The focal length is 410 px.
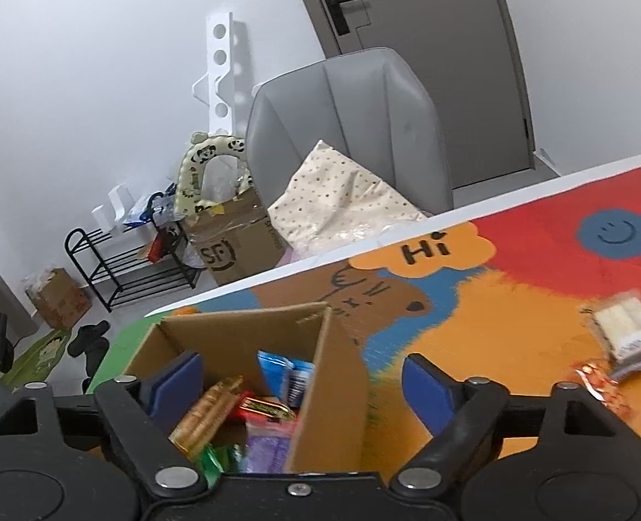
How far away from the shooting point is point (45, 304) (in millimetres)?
2107

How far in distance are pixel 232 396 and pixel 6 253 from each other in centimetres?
274.7

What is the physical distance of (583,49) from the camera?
3.454 ft

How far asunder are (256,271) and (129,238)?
80.5 cm

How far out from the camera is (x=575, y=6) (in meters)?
0.97

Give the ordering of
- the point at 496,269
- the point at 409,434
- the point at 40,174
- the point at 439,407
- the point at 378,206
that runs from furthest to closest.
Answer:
the point at 40,174 > the point at 378,206 > the point at 496,269 > the point at 409,434 > the point at 439,407

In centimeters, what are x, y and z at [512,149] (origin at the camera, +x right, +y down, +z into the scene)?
(97.4, -55.6, 187.9)

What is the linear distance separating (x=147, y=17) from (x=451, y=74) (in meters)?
1.41

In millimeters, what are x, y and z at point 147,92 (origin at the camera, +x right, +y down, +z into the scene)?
(-807, -792, 1712)

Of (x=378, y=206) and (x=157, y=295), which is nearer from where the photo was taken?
(x=378, y=206)

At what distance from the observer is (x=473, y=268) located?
406mm

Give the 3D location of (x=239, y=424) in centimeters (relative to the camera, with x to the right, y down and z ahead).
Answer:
(-6.6, 13.5, 31.7)

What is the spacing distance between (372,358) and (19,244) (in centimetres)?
268.0

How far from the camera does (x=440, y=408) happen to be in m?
0.10

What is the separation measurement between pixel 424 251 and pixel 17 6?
2.29m

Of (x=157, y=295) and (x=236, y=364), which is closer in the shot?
(x=236, y=364)

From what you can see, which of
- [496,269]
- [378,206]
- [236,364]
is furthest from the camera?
[378,206]

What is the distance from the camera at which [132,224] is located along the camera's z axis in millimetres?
1856

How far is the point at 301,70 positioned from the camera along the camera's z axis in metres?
0.99

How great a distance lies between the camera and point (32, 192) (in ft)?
6.43

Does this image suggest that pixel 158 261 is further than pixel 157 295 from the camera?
No

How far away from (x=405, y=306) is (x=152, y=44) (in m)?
1.79

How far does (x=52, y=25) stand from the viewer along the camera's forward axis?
1477 mm
